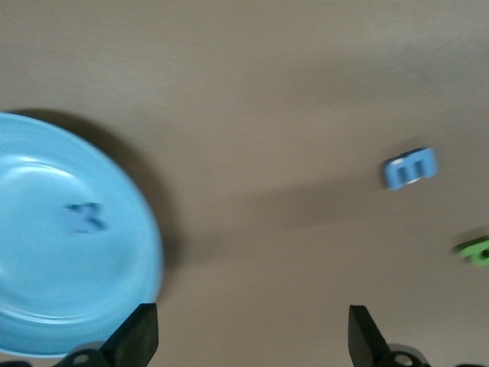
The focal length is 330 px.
how do i move the hand so it points straight at the blue plate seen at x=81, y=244, left/right and up/down
left 14.6 centimeters, up 1.7 centimeters
Suppose you drive the end effector forward by 4.5 centimeters. Would you still come up short of the blue plate?
yes
